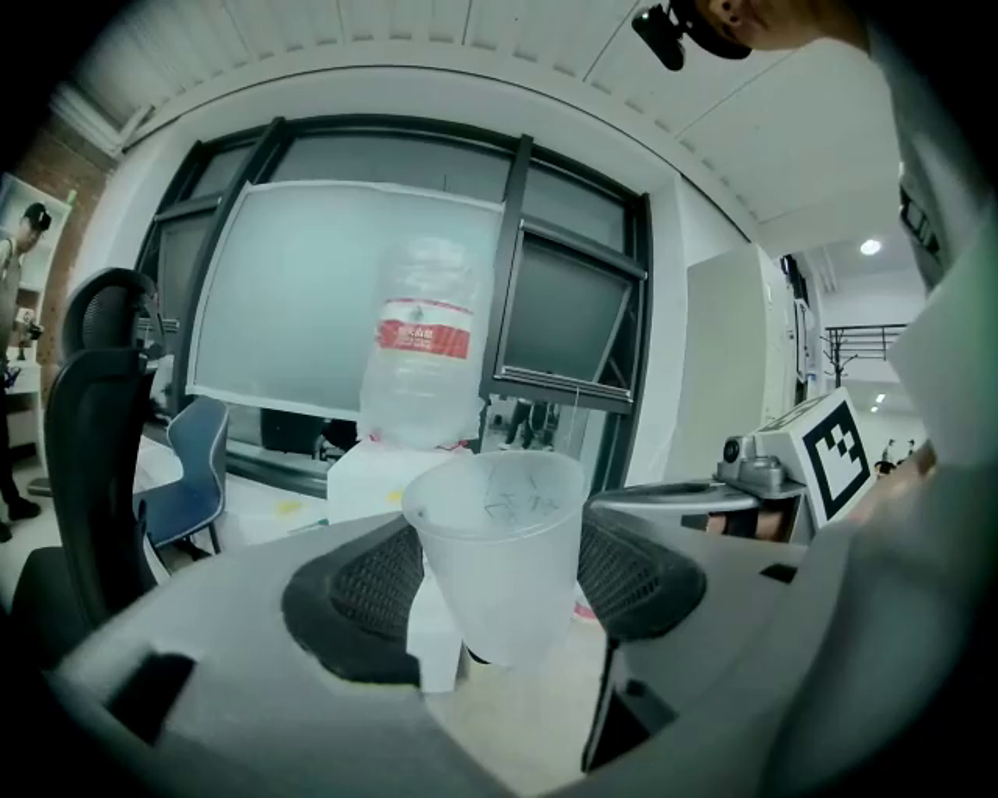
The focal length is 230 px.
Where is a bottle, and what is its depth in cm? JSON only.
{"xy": [421, 399], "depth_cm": 43.2}
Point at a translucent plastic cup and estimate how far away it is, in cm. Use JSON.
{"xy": [515, 577], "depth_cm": 6.8}
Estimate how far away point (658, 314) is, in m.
1.175
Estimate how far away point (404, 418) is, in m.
0.433
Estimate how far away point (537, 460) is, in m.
0.101
